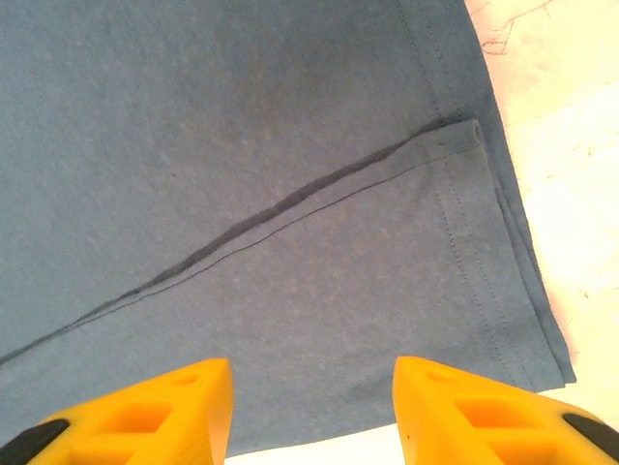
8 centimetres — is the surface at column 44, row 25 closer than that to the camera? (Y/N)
N
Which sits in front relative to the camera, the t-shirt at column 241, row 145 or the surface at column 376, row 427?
It's the t-shirt at column 241, row 145.
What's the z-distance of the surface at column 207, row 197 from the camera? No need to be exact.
Looks like 16 centimetres.
